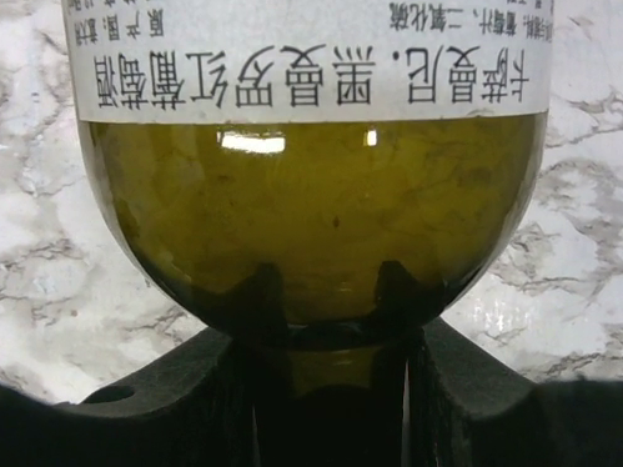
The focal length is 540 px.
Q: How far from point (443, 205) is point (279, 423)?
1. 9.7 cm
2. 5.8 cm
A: 2
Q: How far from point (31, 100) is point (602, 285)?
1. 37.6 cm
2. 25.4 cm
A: 1
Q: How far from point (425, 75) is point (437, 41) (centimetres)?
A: 0.5 cm.
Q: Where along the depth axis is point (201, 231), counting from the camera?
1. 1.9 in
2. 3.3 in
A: 2
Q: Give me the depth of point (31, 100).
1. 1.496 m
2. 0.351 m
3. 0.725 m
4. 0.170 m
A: 2
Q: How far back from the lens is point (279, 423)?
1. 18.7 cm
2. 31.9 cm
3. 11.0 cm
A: 3
